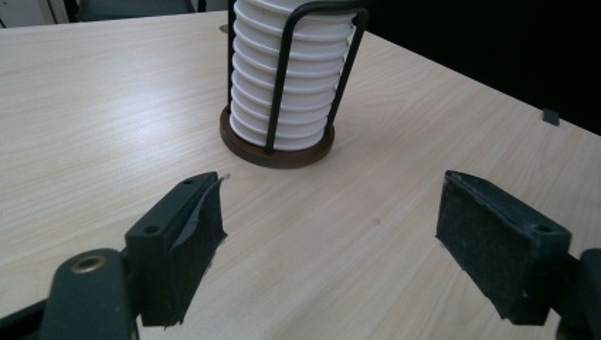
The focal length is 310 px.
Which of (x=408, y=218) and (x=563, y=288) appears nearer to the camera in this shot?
(x=563, y=288)

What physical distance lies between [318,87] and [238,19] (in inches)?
2.81

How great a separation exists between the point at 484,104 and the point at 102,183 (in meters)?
0.469

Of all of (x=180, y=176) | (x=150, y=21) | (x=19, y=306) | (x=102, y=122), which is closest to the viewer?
(x=19, y=306)

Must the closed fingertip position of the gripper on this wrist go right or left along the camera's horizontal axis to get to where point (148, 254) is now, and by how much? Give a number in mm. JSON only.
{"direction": "left", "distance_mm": 42}

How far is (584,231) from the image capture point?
0.270 metres

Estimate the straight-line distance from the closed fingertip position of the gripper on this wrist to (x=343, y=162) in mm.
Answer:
171

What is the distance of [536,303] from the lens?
0.221 ft

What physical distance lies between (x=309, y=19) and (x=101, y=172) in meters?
0.182

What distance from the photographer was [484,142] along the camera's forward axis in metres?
0.356

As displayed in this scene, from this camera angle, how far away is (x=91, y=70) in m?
0.320

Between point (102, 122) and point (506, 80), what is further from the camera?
point (506, 80)

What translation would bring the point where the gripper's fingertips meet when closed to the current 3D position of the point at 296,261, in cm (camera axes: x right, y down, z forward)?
(-1.2, 5.1, 8.4)

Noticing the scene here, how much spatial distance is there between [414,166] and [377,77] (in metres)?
0.193

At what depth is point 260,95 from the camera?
0.743ft

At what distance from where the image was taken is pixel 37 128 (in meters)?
0.245

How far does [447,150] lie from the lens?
0.328 metres

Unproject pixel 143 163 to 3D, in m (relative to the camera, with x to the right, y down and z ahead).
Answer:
(-0.121, -0.005, 0.237)

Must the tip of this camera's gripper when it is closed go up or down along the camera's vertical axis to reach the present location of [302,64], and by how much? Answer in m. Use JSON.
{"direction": "up", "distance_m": 0.079}

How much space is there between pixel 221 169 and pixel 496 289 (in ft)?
0.680

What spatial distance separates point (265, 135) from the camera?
247 mm

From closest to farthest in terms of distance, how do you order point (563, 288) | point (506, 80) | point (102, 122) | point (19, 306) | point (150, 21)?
point (563, 288) < point (19, 306) < point (102, 122) < point (150, 21) < point (506, 80)

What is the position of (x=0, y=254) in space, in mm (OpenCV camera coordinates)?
(-165, 46, 169)

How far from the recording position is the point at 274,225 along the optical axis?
0.215 metres

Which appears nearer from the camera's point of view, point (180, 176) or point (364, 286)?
point (364, 286)

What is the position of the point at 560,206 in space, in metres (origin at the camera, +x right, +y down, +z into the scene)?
(0.248, 0.034, 0.292)

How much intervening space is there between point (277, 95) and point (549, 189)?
29.3 cm
